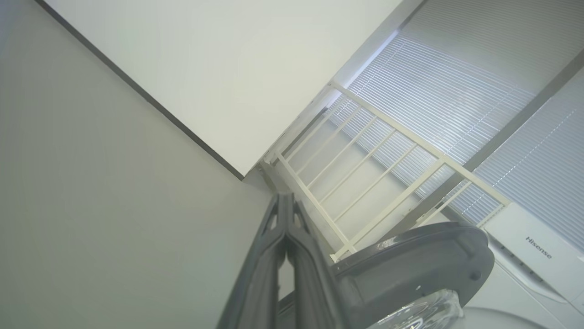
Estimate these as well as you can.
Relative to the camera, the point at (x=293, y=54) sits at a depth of 134.7 cm.
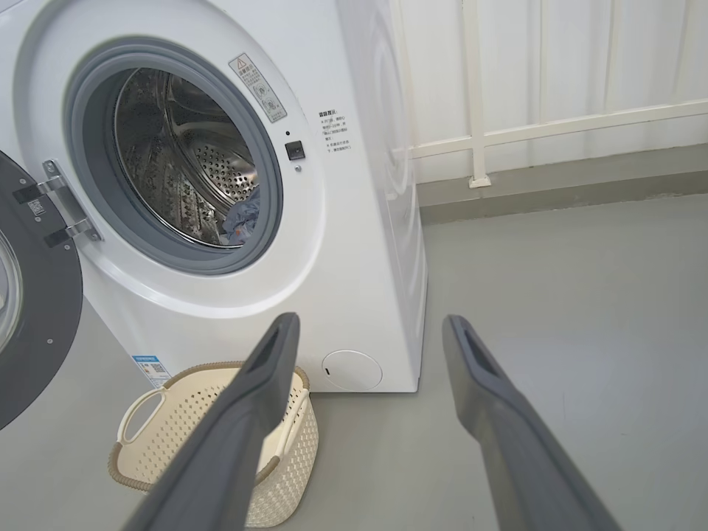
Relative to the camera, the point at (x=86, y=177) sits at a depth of 52.7 cm.
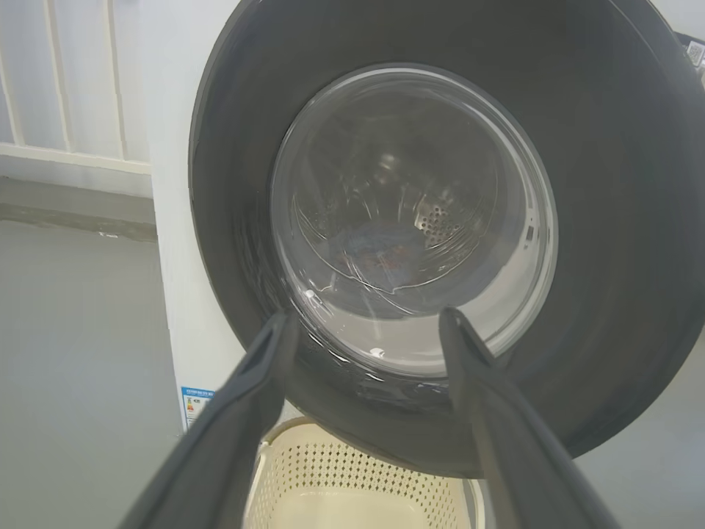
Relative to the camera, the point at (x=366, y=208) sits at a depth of 44.7 cm.
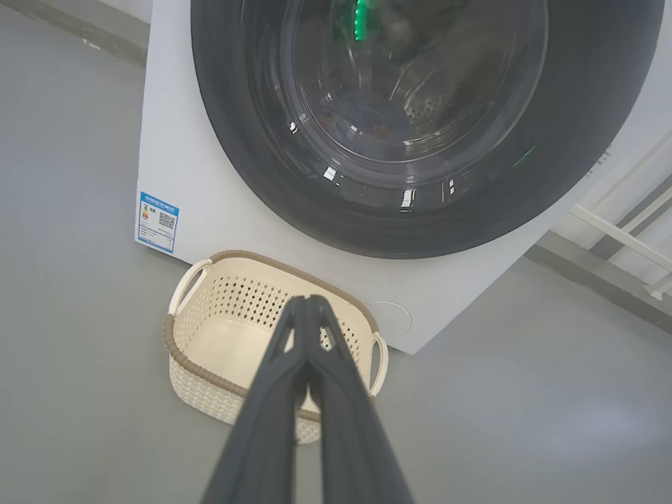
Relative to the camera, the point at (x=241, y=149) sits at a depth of 41.7 cm.
